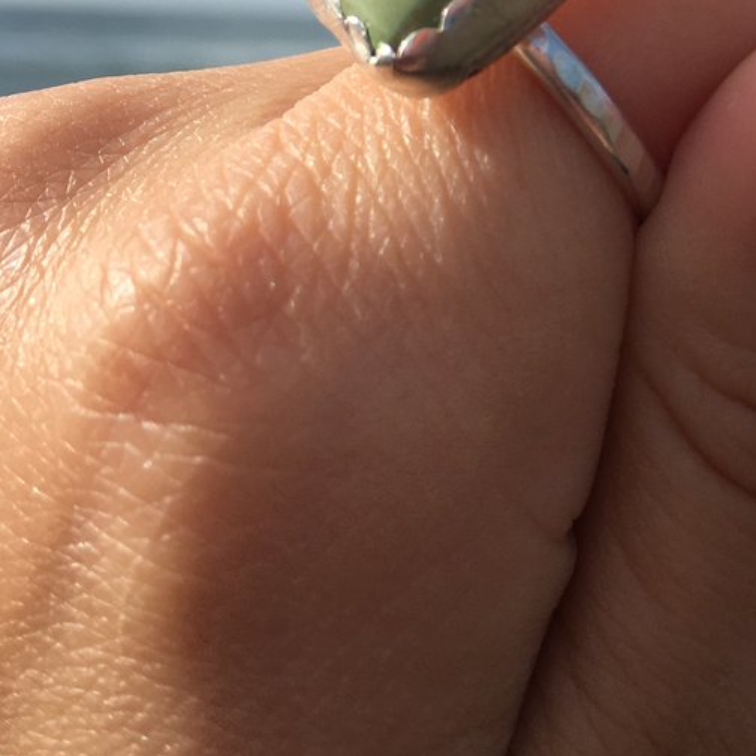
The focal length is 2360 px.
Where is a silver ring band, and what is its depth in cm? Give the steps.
Position in the image: (593, 114)
Edge pixels: (532, 33), (656, 202)
Size in pixels = √((656 − 532)² + (202 − 33)²) = 210 px
Real size ≈ 1.2 cm
Distance = focal length × real size / size in pixels = 2360 × 1.2 / 210 = 13.5 cm
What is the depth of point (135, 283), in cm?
13.6
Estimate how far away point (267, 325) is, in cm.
13.3
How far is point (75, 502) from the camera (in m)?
0.13
